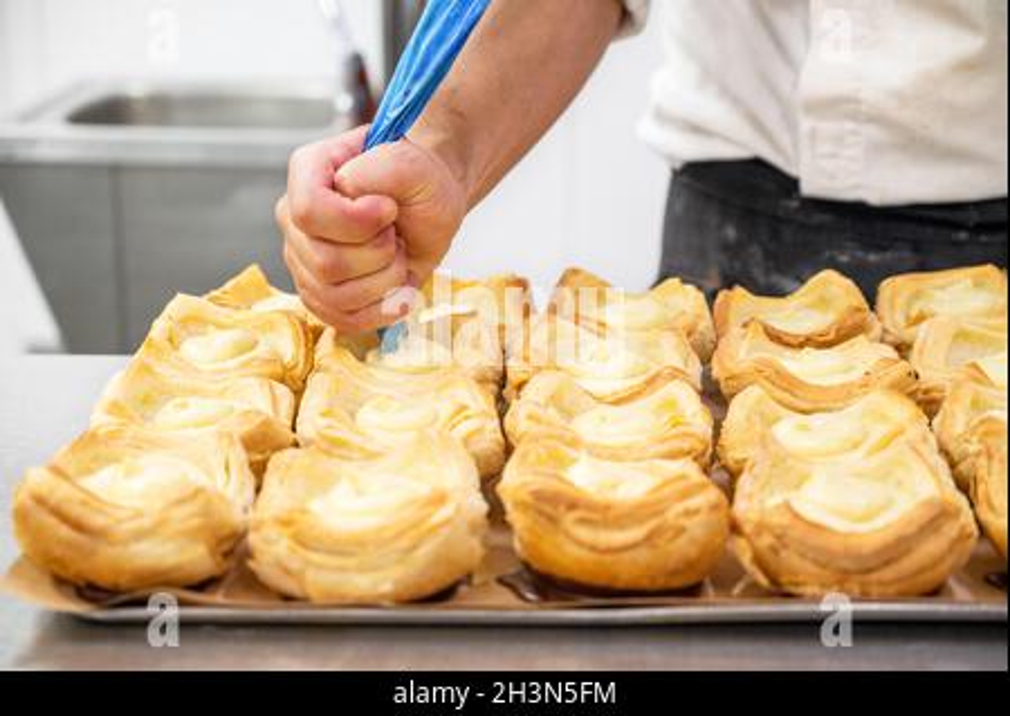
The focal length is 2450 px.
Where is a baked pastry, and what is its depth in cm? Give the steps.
Location: (851, 521)
Edge pixels: (735, 517), (975, 526)
Apparent size = √((975 − 735)² + (526 − 517)²) = 240 px
Real size ≈ 11.0 cm
Distance = focal length × real size ÷ apparent size = 2450 × 11.0 ÷ 240 = 112.3 cm
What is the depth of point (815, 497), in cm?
113.9
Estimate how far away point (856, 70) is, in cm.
160.8
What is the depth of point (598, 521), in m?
1.120
